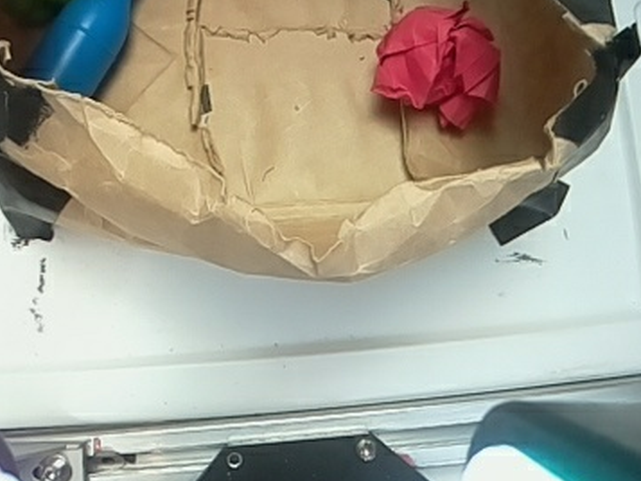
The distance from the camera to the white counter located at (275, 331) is 28.6 cm.
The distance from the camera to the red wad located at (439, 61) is 26.1 cm.
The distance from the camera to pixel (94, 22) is 26.8 cm.
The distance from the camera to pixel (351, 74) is 30.5 cm.
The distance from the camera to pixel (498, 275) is 30.4 cm.
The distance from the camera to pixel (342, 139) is 30.0 cm.
